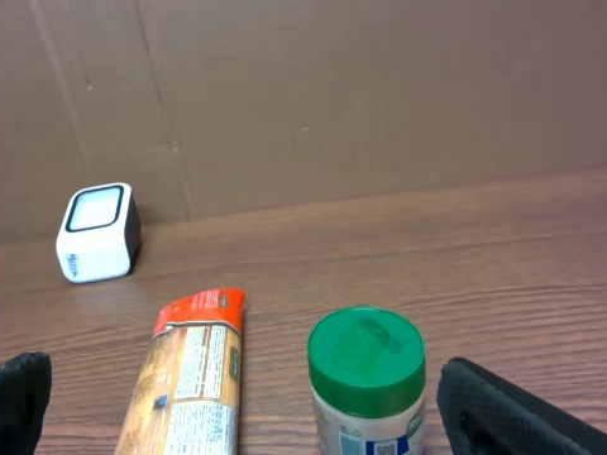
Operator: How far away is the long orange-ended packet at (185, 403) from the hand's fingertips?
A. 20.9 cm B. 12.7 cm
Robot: A
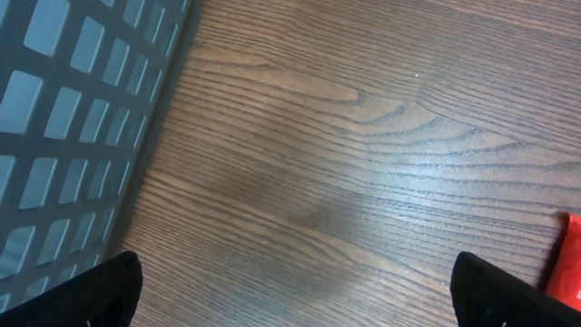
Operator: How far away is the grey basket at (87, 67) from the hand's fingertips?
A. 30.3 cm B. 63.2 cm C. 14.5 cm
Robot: C
